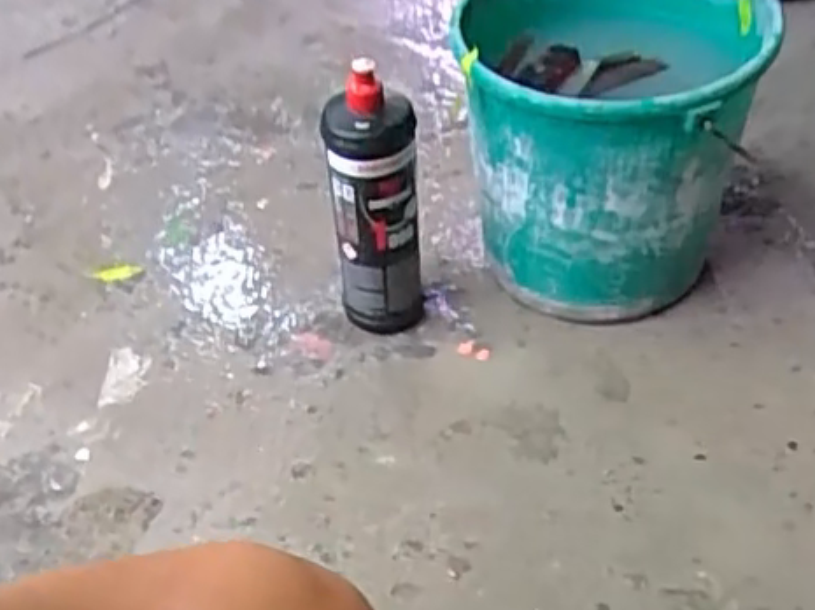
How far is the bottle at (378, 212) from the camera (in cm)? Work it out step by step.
Opposite edges: (367, 59), (378, 334)
Physical span ≈ 25.9 cm
Span in pixels = sqrt((378 - 367)^2 + (334 - 59)^2) = 275 px
Focal length ≈ 980 px
Depth = focal length * physical span / span in pixels = 980 * 25.9 / 275 = 92.3 cm
